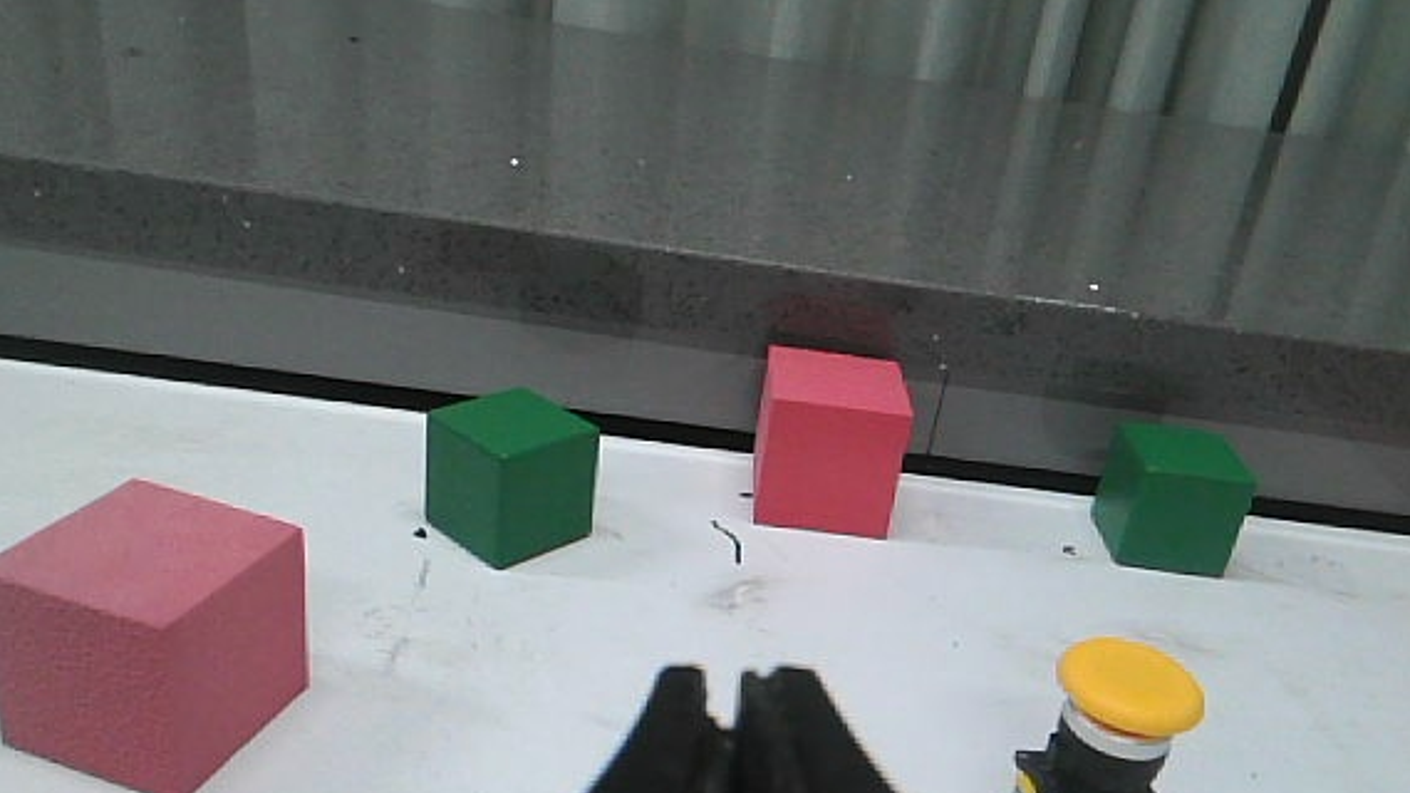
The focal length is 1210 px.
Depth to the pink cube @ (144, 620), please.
Somewhere near 311 mm.
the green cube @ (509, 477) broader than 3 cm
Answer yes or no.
yes
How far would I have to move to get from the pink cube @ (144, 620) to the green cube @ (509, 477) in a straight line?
Best guess: 155 mm.
